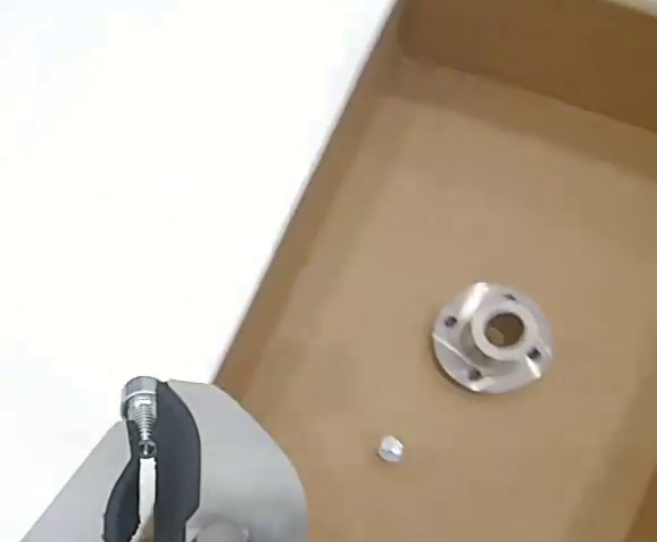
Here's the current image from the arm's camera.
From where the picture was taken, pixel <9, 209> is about 34 cm away.
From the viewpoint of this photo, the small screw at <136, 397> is 12 cm away.
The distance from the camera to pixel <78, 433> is 29 cm.
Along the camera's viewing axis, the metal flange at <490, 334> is 32 cm out.
